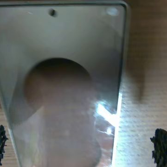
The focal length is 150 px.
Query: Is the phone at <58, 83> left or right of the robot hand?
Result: left
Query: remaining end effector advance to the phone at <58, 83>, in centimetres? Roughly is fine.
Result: 2
